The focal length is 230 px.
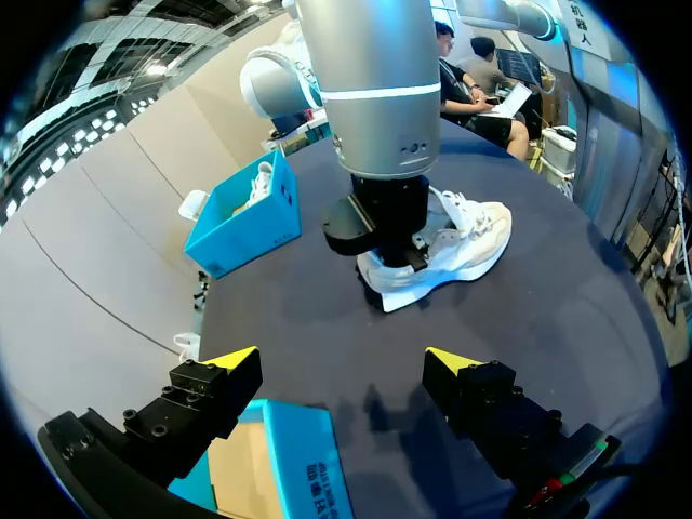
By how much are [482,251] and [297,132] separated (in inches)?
70.03

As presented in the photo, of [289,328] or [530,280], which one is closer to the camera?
[530,280]

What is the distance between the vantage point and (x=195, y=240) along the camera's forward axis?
0.560 metres

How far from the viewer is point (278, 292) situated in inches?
18.90

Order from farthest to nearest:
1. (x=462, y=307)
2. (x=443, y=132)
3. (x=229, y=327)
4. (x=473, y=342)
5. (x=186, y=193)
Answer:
(x=186, y=193)
(x=443, y=132)
(x=229, y=327)
(x=462, y=307)
(x=473, y=342)

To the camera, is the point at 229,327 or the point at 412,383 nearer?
the point at 412,383

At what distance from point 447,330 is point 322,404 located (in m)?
0.219

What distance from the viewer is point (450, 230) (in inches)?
10.72

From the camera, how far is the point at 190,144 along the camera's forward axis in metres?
1.896

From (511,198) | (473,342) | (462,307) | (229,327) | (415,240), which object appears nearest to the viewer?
(415,240)

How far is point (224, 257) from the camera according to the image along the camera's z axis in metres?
0.558

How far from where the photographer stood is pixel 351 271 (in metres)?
0.438

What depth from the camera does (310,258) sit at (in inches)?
19.85

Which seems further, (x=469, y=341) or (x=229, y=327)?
(x=229, y=327)

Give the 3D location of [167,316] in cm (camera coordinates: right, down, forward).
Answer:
(-139.6, 40.6, 138.0)

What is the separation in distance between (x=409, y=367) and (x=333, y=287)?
0.680ft

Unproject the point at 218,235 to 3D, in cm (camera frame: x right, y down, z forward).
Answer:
(-30.8, -7.4, 50.3)

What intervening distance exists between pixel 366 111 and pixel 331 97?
0.093 ft

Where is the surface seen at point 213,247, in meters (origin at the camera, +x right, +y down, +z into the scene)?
(-0.337, -0.046, 0.524)

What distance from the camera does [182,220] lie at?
6.641 ft

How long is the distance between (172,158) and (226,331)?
8.045 feet

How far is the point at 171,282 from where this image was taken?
1594 millimetres

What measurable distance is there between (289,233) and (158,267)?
5.671 feet
